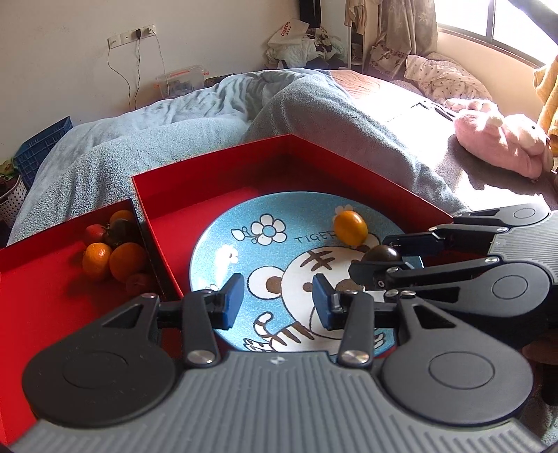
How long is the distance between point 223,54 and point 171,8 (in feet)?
1.947

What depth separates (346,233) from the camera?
26.2cm

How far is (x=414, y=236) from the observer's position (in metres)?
0.186

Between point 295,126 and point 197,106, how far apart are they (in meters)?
0.619

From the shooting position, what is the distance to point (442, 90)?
1.459m

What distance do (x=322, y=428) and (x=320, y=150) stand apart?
335mm

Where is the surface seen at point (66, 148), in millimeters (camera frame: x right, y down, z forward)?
(-719, -239, 643)

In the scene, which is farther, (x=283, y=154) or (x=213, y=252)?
(x=283, y=154)

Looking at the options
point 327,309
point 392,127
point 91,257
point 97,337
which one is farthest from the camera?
point 392,127

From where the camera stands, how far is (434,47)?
4.666ft

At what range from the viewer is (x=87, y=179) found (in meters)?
0.307

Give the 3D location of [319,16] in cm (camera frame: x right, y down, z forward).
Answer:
(36.6, -181.8, 179.2)

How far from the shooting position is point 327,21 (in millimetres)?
1803

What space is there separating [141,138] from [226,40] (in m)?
1.795

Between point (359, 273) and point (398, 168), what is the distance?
276 millimetres

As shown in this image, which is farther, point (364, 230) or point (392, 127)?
point (392, 127)

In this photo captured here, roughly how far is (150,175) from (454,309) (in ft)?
1.029

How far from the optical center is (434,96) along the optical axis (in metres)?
1.514

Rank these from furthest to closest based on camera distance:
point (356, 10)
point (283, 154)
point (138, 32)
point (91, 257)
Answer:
point (356, 10) → point (138, 32) → point (283, 154) → point (91, 257)

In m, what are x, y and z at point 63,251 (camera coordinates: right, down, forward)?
(-0.268, 0.040, 0.243)

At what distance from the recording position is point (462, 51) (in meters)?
1.262

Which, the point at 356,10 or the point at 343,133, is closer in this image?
the point at 343,133

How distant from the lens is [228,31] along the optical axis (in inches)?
63.59
